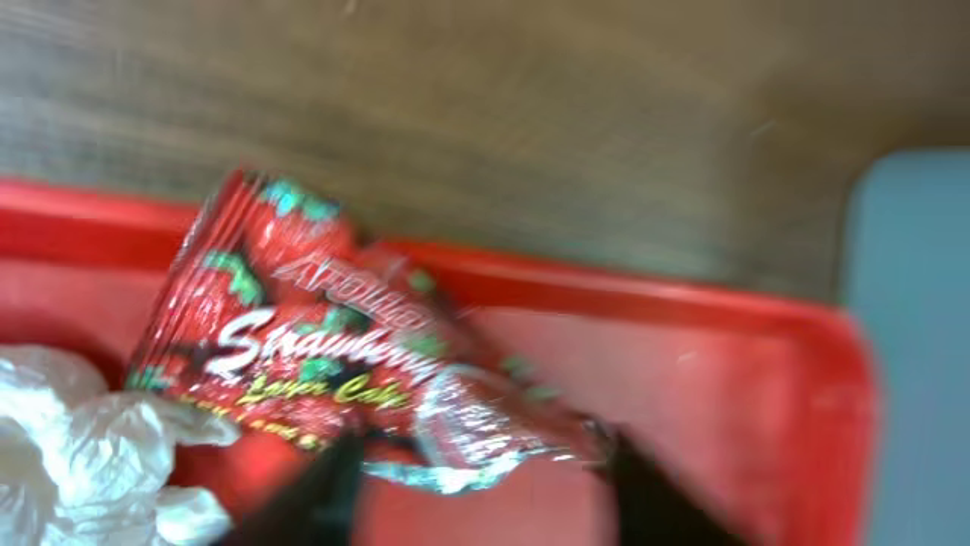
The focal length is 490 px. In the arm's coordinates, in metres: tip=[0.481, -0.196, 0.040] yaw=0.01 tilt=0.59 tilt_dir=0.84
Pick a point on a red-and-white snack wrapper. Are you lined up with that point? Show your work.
Red-and-white snack wrapper: pixel (332, 357)
Where the gripper would land: (454, 425)
Gap right in the picture ≈ -0.024 m
Gap up in the picture ≈ 0.015 m
Picture right, in the arm's axes = (cos(yaw), sin(yaw)) = (cos(0.01), sin(0.01)) = (1.000, 0.010)
Picture up, in the arm's axes = (-sin(yaw), cos(yaw)) = (-0.010, 1.000)
Move = gap right × picture right + gap up × picture up = -0.024 × (1.000, 0.010) + 0.015 × (-0.010, 1.000) = (-0.024, 0.015) m
New position = tip + move = (0.481, -0.196) + (-0.024, 0.015) = (0.457, -0.181) m
Distance to move = √((-0.024)² + 0.015²) = 0.028 m
Lined up (within 0.02 m)? 0.028 ≥ 0.02, so no
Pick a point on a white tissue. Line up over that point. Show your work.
White tissue: pixel (78, 448)
Where the gripper would land: (454, 425)
Gap right in the picture ≈ -0.068 m
Gap up in the picture ≈ 0.003 m
Picture right, in the arm's axes = (cos(yaw), sin(yaw)) = (cos(0.01), sin(0.01)) = (1.000, 0.010)
Picture up, in the arm's axes = (-sin(yaw), cos(yaw)) = (-0.010, 1.000)
Move = gap right × picture right + gap up × picture up = -0.068 × (1.000, 0.010) + 0.003 × (-0.010, 1.000) = (-0.068, 0.002) m
New position = tip + move = (0.481, -0.196) + (-0.068, 0.002) = (0.413, -0.194) m
Distance to move = √((-0.068)² + 0.002²) = 0.068 m
Lined up before the move (within 0.02 m)? 0.068 ≥ 0.02, so no
